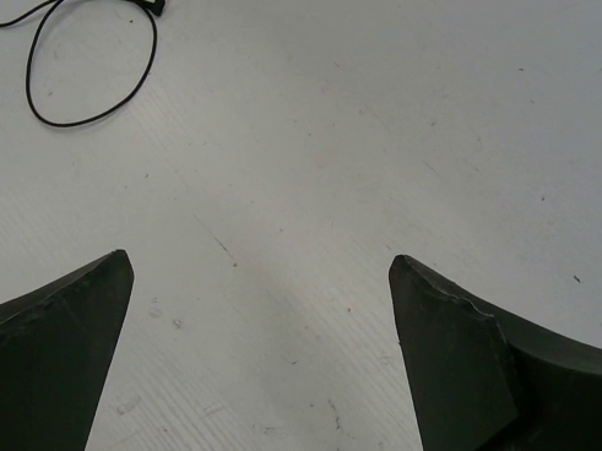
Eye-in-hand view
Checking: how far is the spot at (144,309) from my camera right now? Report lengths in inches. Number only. 11.1
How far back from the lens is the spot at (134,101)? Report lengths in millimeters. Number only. 324
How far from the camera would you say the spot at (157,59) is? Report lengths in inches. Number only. 13.2
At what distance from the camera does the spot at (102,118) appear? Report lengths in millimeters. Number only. 321
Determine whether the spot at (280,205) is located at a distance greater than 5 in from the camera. Yes
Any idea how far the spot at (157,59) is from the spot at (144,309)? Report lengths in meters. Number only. 0.177
